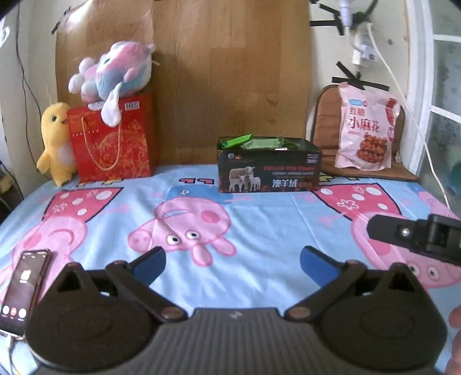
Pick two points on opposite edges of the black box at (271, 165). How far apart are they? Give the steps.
Physical size ≈ 19.4 cm
Edges: (217, 164), (320, 166)
Size in pixels = √((320 - 217)² + (166 - 164)²) = 103 px
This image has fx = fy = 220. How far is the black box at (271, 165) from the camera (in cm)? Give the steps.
Distance = focal length · physical size / size in pixels = 220 · 19.4 / 103 = 41.4 cm
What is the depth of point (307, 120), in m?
0.554
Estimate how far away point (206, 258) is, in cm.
25.8
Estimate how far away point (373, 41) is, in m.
0.363
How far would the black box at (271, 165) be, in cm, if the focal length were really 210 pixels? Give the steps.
Distance = focal length · physical size / size in pixels = 210 · 19.4 / 103 = 39.6 cm
